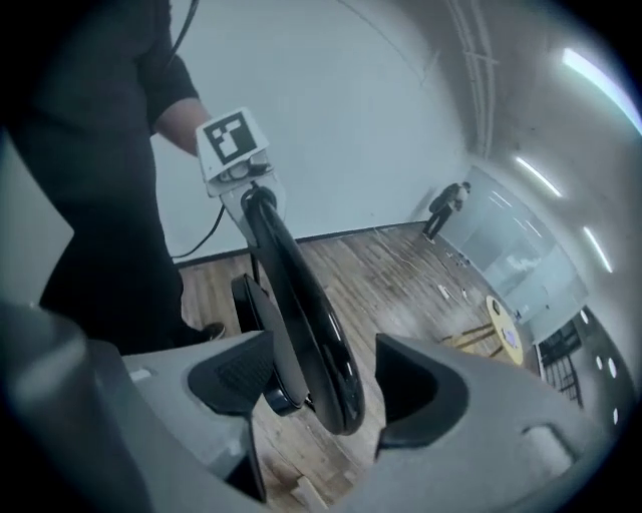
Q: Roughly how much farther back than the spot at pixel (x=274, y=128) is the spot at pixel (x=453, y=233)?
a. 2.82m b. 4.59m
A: a. 2.82m
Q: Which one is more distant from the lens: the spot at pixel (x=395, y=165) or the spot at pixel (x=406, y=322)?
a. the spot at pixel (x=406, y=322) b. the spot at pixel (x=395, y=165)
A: b. the spot at pixel (x=395, y=165)
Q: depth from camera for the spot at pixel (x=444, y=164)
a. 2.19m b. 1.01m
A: a. 2.19m
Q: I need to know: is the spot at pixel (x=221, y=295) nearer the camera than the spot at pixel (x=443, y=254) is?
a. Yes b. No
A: a. Yes
